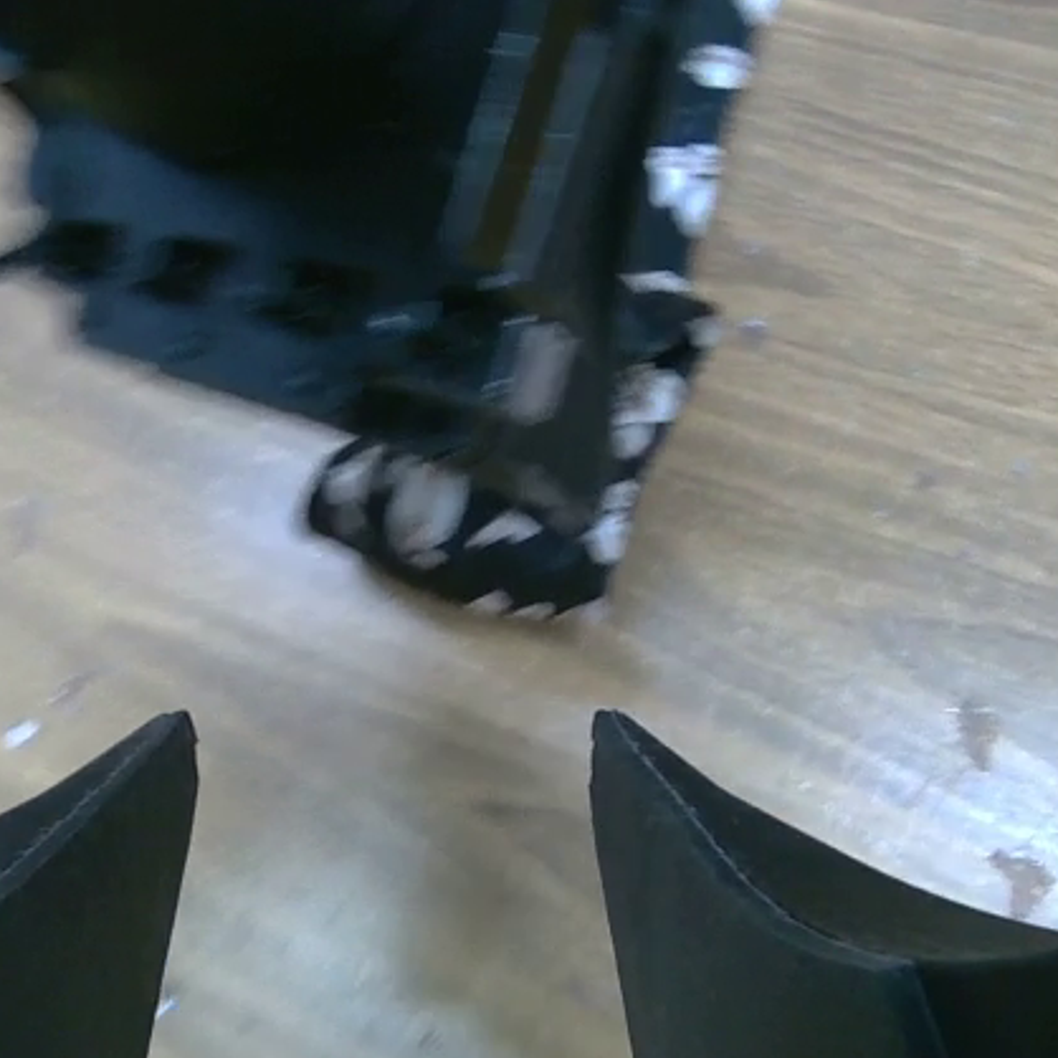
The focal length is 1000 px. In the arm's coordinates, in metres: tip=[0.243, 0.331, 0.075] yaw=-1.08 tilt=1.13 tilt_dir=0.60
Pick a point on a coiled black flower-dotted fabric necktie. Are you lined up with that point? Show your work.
Coiled black flower-dotted fabric necktie: at (454, 540)
Spot straight below the gripper: (469, 773)
Gap right in the image ≈ 0.007 m
Gap up in the image ≈ 0.036 m
Image right, in the arm's axes = (cos(yaw), sin(yaw)) = (cos(-1.08), sin(-1.08)) = (0.471, -0.882)
Image up, in the arm's axes = (-sin(yaw), cos(yaw)) = (0.882, 0.471)
Move = gap right × image right + gap up × image up = 0.007 × (0.471, -0.882) + 0.036 × (0.882, 0.471) = (0.035, 0.011) m
Goal = tip + move = (0.243, 0.331) + (0.035, 0.011) = (0.278, 0.342) m
Length of the move = √(0.035² + 0.011²) = 0.037 m
Lined up (within 0.02 m)? 0.037 ≥ 0.02, so no
